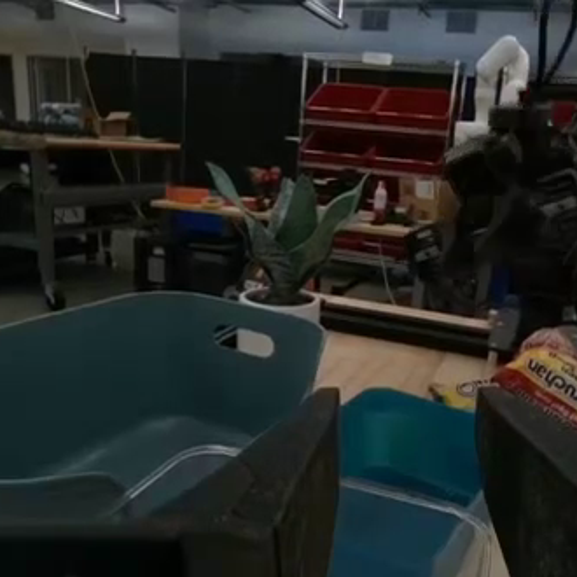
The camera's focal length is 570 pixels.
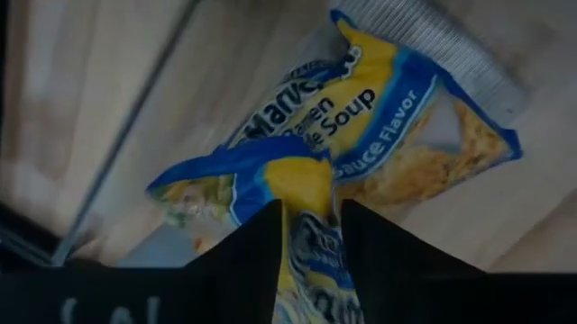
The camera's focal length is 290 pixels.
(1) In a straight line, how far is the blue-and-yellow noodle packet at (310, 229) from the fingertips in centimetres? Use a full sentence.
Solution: The blue-and-yellow noodle packet at (310, 229) lies roughly 0.7 centimeters from the fingertips.
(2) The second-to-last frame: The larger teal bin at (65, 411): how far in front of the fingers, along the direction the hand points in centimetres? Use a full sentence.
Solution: In the gripper's forward direction, the gap from the tips to the larger teal bin at (65, 411) measures 27.7 centimeters.
